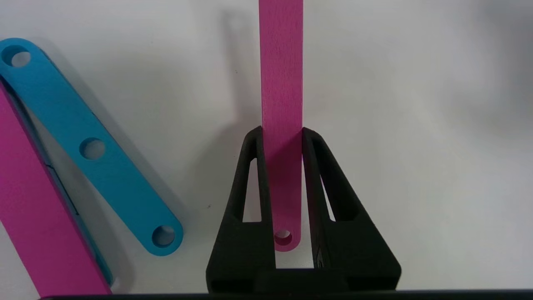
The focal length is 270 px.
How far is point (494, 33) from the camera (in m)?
0.224
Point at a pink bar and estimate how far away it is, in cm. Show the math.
Pixel: (280, 11)
Edge pixels: (262, 125), (302, 125)
Span in pixels = 302 − 262 = 40 px
True span ≈ 1.7 cm
Depth = focal length × true span / span in pixels = 270 × 1.7 / 40 = 11.5 cm
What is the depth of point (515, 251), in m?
0.188
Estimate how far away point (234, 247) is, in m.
0.072
